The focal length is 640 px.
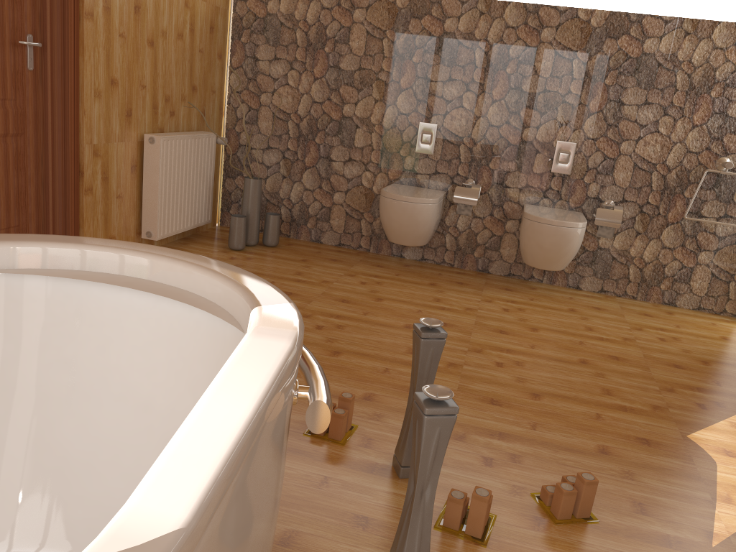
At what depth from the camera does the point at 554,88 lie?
3.94 m

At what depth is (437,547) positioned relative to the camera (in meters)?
1.60

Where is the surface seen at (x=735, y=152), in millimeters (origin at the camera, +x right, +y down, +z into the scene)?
(2181, -735, 3781)

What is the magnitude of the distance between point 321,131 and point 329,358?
7.12ft

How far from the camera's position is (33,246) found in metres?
1.30

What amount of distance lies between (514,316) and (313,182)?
1.76m

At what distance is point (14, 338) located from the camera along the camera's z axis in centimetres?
131

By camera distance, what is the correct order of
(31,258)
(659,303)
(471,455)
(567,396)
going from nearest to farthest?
(31,258)
(471,455)
(567,396)
(659,303)

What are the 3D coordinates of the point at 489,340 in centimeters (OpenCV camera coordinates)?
(59, 31, 308)

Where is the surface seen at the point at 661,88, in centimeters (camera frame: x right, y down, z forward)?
(175, -112, 379)

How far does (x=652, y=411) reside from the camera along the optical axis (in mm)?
2527

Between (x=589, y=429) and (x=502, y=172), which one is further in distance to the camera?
(x=502, y=172)

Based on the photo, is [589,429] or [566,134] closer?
[589,429]

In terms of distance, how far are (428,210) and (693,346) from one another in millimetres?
1630

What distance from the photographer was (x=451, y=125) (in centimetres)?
414

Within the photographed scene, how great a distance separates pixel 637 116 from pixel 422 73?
4.42 ft

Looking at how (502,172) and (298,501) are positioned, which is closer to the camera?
(298,501)

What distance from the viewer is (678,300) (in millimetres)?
4058

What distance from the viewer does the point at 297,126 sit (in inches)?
173

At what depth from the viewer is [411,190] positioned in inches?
160

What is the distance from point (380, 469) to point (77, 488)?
2.83 ft

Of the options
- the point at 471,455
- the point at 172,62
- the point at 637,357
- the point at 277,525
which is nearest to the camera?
the point at 277,525

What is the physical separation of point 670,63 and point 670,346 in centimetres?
169
